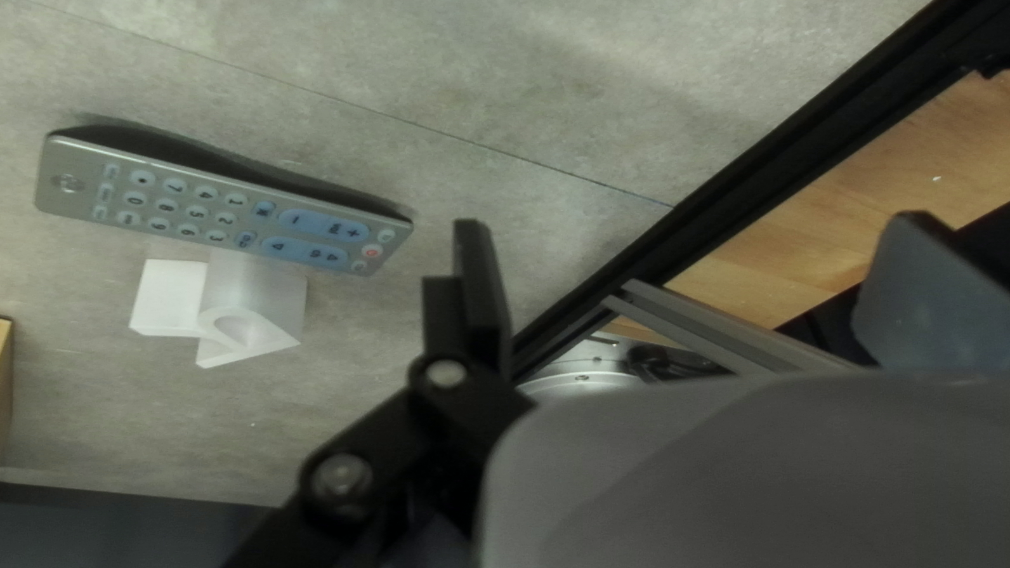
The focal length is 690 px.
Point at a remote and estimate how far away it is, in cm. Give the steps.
Location: (132, 178)
Edges: (41, 160), (408, 233)
Apparent span = √((408 − 41)² + (233 − 160)²) = 374 px
Actual span ≈ 14.9 cm
Depth = focal length × actual span / apparent span = 690 × 14.9 / 374 = 27.5 cm
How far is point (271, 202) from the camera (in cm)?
28.4
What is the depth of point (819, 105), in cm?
27.2
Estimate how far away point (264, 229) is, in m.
0.299
